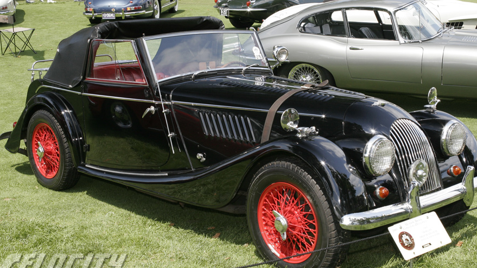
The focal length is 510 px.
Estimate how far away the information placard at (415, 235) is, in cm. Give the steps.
Edge pixels: (396, 244), (443, 225)
Physical size ≈ 28.6 cm
Size in the image = √((443 − 396)² + (244 − 225)²) = 51 px
Distance = focal length × physical size / size in the image = 510 × 28.6 / 51 = 286.0 cm
